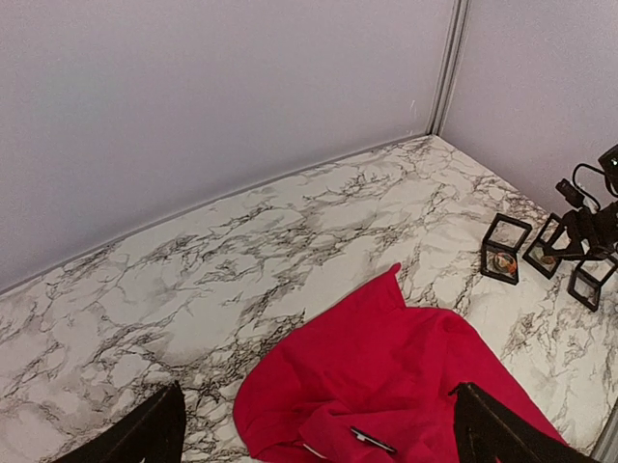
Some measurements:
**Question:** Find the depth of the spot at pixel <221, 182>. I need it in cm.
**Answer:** 59.6 centimeters

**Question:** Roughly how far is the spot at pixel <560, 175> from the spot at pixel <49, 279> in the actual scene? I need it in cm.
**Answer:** 105.3 centimeters

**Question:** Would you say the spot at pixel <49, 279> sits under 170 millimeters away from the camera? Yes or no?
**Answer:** no

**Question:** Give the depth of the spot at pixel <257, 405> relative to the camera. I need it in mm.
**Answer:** 319 millimeters

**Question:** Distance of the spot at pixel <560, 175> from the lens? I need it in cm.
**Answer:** 59.5 centimeters

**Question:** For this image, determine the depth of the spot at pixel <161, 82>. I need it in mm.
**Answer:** 415 millimeters

